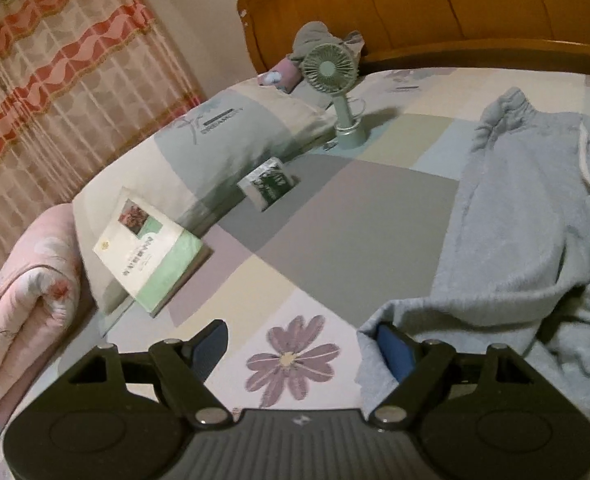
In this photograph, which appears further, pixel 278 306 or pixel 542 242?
pixel 278 306

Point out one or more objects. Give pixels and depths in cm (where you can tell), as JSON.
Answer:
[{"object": "sweatpants", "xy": [509, 244], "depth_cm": 23.5}, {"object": "wooden headboard", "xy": [467, 14]}, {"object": "green-and-white book", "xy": [149, 248], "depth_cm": 53.8}, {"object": "green desk fan", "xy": [333, 80], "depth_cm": 50.8}, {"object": "pillow", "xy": [223, 142], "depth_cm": 60.6}, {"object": "rolled pink quilt", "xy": [21, 305]}]

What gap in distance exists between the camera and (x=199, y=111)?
2.197 feet

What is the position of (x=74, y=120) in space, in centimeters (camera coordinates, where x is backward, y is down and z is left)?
(-160.7, -85.3, 154.6)

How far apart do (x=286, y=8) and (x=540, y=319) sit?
133.8 centimetres

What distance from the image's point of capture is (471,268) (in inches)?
9.54

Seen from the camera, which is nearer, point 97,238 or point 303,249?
point 303,249

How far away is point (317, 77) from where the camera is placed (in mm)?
519

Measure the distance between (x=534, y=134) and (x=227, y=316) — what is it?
506mm

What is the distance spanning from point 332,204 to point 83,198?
63.1 centimetres

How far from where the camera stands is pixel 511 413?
0.048 m

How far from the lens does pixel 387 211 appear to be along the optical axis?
386 millimetres

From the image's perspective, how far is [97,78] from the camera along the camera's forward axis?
160.4 centimetres

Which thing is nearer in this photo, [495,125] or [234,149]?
[495,125]

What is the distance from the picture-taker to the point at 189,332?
16.18 inches

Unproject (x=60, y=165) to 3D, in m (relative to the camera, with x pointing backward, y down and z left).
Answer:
(-1.627, -0.543, 1.648)

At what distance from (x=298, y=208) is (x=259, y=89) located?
0.394 m

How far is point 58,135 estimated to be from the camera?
61.56 inches
